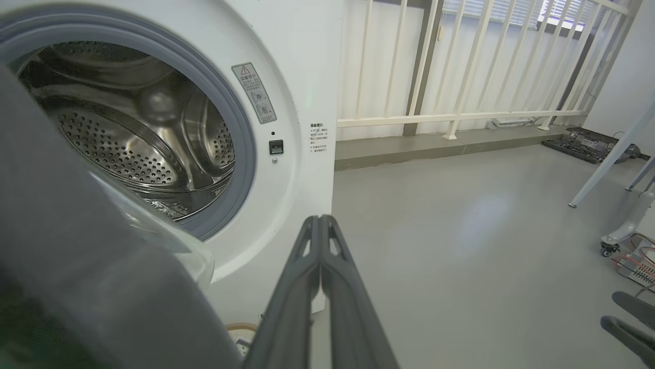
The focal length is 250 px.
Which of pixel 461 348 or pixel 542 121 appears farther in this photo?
pixel 542 121

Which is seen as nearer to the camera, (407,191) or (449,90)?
(407,191)

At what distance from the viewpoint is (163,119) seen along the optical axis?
0.574 m

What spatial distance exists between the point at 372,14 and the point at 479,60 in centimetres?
69.0

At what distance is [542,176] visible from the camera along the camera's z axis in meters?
1.305

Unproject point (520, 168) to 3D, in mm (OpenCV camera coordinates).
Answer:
(1061, -58, 1375)

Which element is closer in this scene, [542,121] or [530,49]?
[530,49]

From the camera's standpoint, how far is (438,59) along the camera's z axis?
1.346 metres

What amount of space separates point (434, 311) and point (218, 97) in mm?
682

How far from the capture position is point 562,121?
5.881ft

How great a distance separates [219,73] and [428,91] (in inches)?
54.15

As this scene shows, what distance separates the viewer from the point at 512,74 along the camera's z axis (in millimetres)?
1481

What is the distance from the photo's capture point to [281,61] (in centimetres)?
32.1

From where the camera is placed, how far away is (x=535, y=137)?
64.59 inches

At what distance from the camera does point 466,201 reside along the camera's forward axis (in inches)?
42.79

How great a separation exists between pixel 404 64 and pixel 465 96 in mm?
439

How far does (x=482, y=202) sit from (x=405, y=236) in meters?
0.450

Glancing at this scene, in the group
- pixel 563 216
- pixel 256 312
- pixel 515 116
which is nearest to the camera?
pixel 256 312

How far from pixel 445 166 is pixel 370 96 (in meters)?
0.551

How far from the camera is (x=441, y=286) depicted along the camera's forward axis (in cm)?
71.2

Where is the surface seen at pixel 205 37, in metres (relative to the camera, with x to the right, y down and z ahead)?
(-0.137, -0.161, 0.283)

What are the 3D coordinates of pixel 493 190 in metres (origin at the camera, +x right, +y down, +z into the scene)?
(0.772, 0.051, 1.171)

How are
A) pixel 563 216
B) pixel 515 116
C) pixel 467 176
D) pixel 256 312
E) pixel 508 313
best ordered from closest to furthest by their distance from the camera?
1. pixel 256 312
2. pixel 508 313
3. pixel 563 216
4. pixel 467 176
5. pixel 515 116
